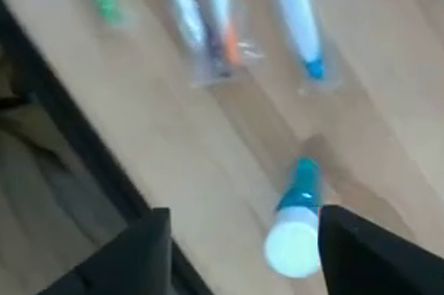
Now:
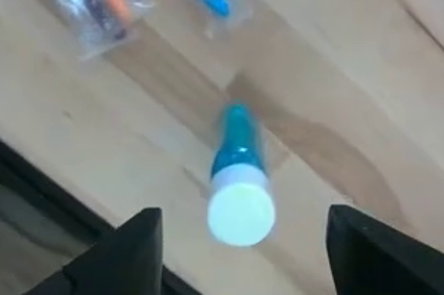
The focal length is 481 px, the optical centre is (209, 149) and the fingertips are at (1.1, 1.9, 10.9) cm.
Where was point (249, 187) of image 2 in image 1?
[307, 227]
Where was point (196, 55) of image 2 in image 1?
[285, 107]
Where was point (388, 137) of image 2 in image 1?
[439, 222]
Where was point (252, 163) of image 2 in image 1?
[311, 209]
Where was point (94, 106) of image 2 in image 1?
[188, 128]
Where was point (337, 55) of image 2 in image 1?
[409, 138]
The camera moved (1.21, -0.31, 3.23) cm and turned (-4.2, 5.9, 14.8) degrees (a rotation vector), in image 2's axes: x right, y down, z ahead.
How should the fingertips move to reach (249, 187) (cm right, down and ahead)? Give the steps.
Match in image 1: (307, 227)
Lens distortion: small, but the parallax is too slight for a reliable depth
Depth ≈ 15.5 cm
Right of the camera = (x − centre x) × depth ÷ focal length = (249 − 209) × 15.5 ÷ 481 = 1.3 cm
Down from the camera = (y − centre y) × depth ÷ focal length = (187 − 149) × 15.5 ÷ 481 = 1.2 cm
From the fingertips = (right, down, depth) − fingertips = (1.3, 1.2, 15.5) − (1.1, 1.9, 10.9) = (0.2, -0.7, 4.6) cm
Between the fingers? no
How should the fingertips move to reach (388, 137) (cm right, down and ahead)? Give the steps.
Match in image 1: (439, 222)
Lens distortion: small
Without the rotation = (439, 222) rotated by (4.2, -5.9, -14.8) degrees = (386, 132)
Parallax in y = 132 − 137 = -5 px, too small to triangulate
Depth ≈ 25.7 cm
Right of the camera = (x − centre x) × depth ÷ focal length = (388 − 209) × 25.7 ÷ 481 = 9.6 cm
Down from the camera = (y − centre y) × depth ÷ focal length = (137 − 149) × 25.7 ÷ 481 = -0.6 cm
From the fingertips = (right, down, depth) − fingertips = (9.6, -0.6, 25.7) − (1.1, 1.9, 10.9) = (8.5, -2.5, 14.8) cm
Between the fingers? no
